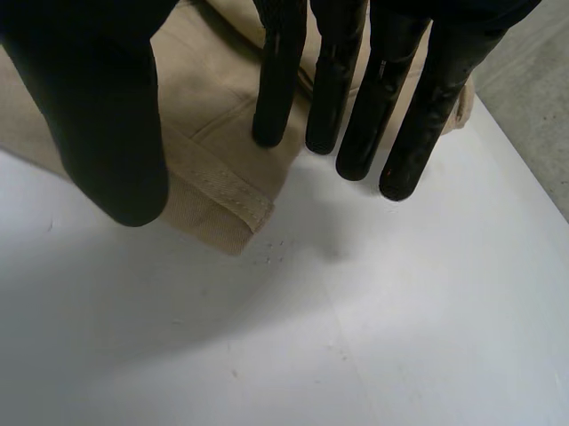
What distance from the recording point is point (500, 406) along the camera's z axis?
0.194m

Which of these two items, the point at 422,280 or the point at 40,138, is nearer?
the point at 40,138

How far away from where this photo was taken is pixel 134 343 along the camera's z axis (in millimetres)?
105

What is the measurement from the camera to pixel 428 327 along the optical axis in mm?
189

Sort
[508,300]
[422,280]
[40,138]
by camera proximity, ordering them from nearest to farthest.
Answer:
[40,138] → [422,280] → [508,300]

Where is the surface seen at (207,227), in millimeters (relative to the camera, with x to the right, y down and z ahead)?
(-29, 7, 137)

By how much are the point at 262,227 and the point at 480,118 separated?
0.518 metres

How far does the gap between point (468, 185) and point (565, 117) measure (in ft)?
1.032

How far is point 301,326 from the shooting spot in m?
0.141

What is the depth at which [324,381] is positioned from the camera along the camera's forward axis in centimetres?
13.4

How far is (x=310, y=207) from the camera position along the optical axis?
0.182 metres

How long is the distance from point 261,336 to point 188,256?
0.130 ft

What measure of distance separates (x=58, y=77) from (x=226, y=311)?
0.090 metres

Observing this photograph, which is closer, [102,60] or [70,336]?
[102,60]

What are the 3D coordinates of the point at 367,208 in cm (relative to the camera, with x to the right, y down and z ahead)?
(5.2, -0.1, 21.3)

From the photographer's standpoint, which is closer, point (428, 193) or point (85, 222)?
point (85, 222)

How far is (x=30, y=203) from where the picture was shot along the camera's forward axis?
0.108 metres

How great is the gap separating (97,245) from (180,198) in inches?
1.36

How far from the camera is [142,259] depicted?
11.7 centimetres

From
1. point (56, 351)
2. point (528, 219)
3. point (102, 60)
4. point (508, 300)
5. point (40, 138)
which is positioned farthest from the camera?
point (528, 219)

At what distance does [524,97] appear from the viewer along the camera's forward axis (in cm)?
55.9

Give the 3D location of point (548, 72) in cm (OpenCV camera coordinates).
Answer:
(41.1, -21.3, 53.5)

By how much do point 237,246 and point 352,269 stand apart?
0.065m
